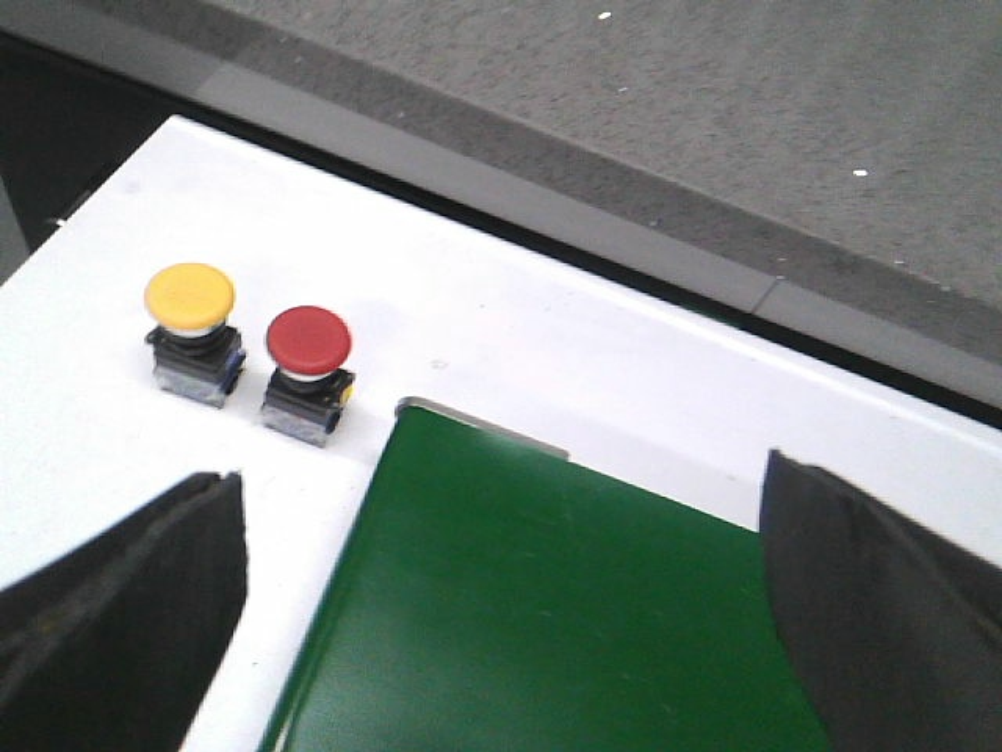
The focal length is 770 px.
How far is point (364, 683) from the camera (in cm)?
27.5
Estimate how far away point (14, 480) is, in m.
0.353
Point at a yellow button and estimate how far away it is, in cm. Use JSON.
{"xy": [190, 296], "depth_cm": 34.6}
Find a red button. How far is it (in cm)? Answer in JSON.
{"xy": [307, 337], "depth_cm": 34.7}
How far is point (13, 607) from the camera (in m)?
0.069
